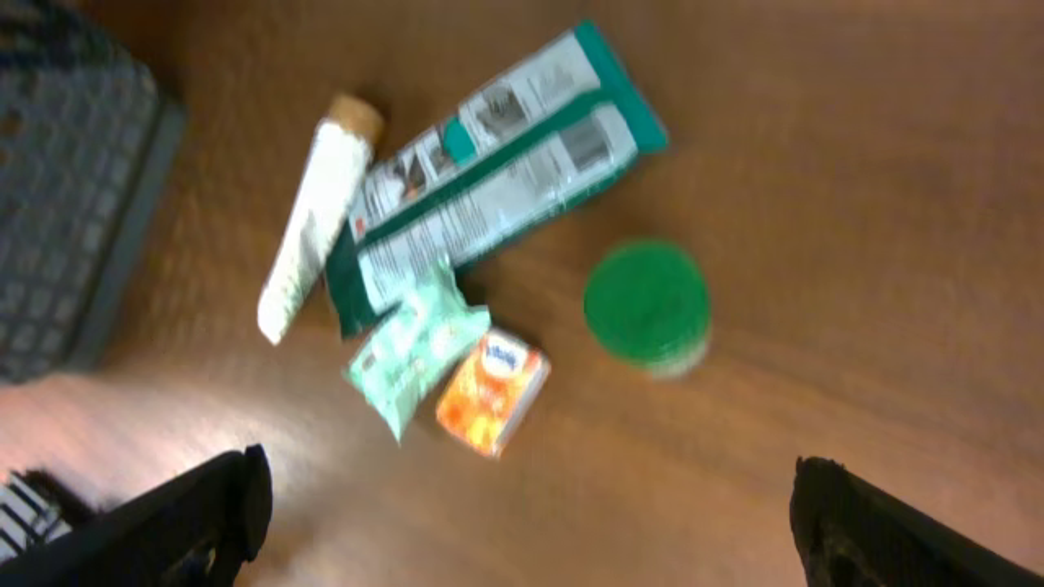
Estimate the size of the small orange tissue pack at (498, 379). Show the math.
Real size ≈ 7.8 cm
Edge pixels: (461, 439), (522, 342)
Size in the image = √((522 - 461)² + (439 - 342)²) = 115 px
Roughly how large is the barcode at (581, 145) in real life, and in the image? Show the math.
Real size ≈ 3.0 cm
Edge pixels: (568, 153), (604, 134)
Size in the image = √((604 - 568)² + (153 - 134)²) = 41 px
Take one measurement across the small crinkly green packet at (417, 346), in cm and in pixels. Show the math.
Real size ≈ 10.4 cm
Edge pixels: (372, 405), (459, 293)
Size in the image = √((459 - 372)² + (405 - 293)²) = 142 px
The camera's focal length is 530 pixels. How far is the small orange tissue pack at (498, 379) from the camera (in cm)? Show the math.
Depth = focal length · real size / size in the image = 530 · 7.8 / 115 = 35.9 cm
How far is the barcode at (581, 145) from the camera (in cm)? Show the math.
Depth = focal length · real size / size in the image = 530 · 3.0 / 41 = 38.8 cm
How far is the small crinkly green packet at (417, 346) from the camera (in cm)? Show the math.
Depth = focal length · real size / size in the image = 530 · 10.4 / 142 = 38.8 cm
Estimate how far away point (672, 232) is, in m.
0.370
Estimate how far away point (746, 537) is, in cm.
31.0
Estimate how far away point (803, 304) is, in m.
0.329
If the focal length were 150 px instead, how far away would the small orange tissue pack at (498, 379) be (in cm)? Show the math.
Depth = focal length · real size / size in the image = 150 · 7.8 / 115 = 10.2 cm
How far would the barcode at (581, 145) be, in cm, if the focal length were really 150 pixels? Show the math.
Depth = focal length · real size / size in the image = 150 · 3.0 / 41 = 11.0 cm
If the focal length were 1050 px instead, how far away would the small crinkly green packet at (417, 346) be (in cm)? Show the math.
Depth = focal length · real size / size in the image = 1050 · 10.4 / 142 = 76.9 cm
